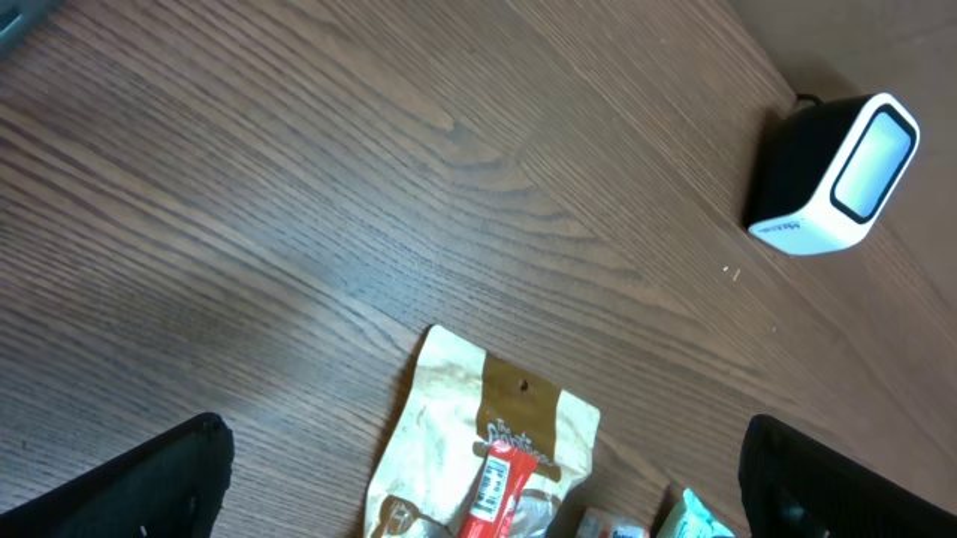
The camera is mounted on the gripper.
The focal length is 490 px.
How far into the scene is the beige snack bag at column 480, row 402, counting from the camera? -> Maybe 28.5 cm.
How far is the beige snack bag at column 480, row 402 displaced sideways from the gripper fingers? -> It comes to 0.1 cm right.
